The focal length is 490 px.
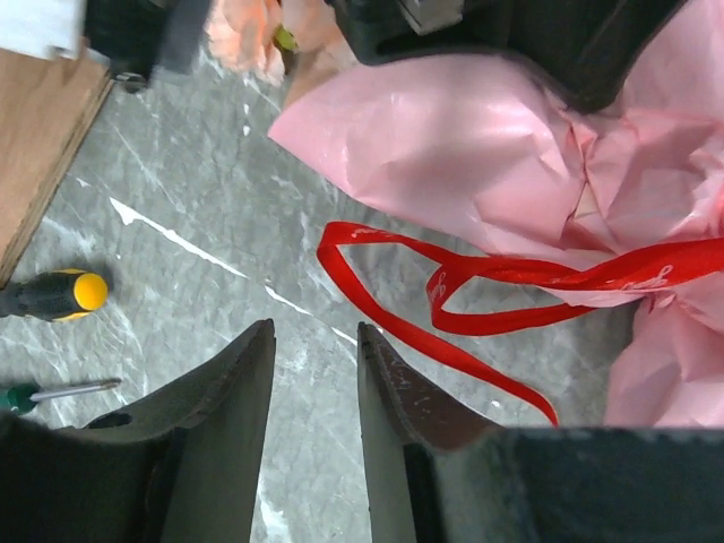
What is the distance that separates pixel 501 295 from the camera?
0.700 feet

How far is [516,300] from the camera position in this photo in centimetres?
21.2

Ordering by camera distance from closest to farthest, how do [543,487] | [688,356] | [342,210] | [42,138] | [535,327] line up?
[543,487] → [688,356] → [535,327] → [342,210] → [42,138]

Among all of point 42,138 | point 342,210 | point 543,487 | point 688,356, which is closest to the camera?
point 543,487

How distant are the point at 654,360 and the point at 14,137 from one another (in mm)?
345

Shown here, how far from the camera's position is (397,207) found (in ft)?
0.57

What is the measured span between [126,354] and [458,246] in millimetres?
205

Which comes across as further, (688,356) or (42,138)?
(42,138)

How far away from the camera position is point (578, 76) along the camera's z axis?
0.16 meters

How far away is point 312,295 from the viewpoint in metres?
0.24

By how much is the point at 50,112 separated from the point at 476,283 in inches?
10.10

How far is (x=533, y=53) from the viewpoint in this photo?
146 millimetres

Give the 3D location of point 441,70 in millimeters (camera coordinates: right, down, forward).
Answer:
(26, -66, 163)

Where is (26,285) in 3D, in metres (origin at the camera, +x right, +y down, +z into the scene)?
(-0.196, 0.008, 0.272)

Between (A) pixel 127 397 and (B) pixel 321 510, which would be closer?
(B) pixel 321 510

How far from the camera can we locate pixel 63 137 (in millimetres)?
271

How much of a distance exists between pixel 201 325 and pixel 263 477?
0.09 metres

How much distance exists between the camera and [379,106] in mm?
167

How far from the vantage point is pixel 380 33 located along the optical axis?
109 mm

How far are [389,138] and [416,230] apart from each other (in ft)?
0.20

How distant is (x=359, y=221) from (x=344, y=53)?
0.08 metres

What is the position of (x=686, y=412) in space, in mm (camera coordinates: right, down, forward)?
(92, 40, 142)
